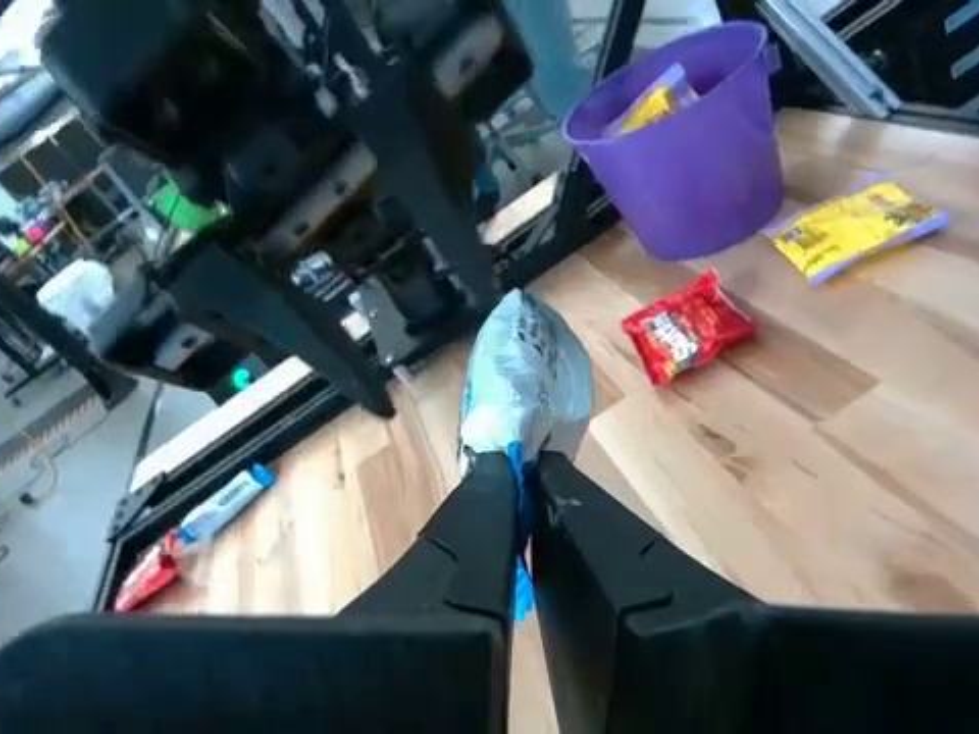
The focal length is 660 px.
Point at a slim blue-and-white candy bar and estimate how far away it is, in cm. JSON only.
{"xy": [221, 508], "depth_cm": 57.3}
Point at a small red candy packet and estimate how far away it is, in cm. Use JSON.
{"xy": [692, 323], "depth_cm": 42.2}
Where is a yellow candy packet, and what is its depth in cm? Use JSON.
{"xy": [863, 223], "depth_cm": 40.2}
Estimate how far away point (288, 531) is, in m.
0.517
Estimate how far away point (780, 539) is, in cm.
30.1
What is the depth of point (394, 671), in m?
0.034
